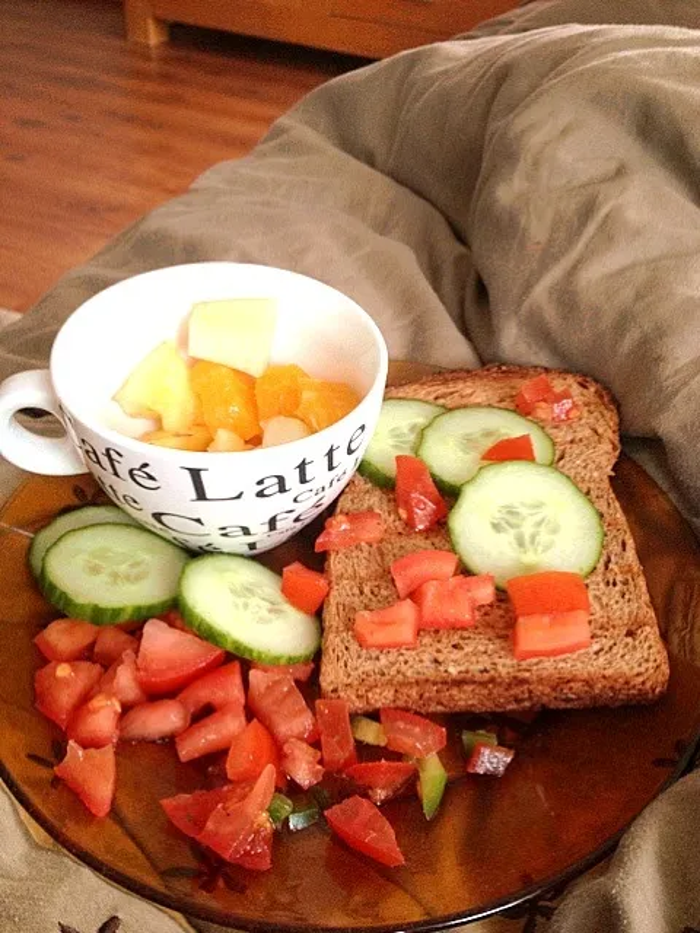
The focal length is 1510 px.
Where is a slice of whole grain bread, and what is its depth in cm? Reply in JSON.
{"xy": [487, 643], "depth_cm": 45.6}
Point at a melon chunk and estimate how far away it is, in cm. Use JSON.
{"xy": [234, 333], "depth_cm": 48.8}
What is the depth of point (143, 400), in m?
0.486
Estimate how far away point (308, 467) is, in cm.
45.4
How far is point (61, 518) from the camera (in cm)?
49.3
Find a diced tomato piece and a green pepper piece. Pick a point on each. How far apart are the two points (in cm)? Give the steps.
Diced tomato piece: pixel (238, 818), depth ≈ 41.2 cm
Green pepper piece: pixel (430, 783), depth ≈ 43.0 cm
Offset across the image ≈ 5.4 cm
Depth offset = 43.0 − 41.2 = 1.8 cm
Total distance = √(offset across the image² + depth offset²) = √(5.4² + 1.8²) = 5.7 cm
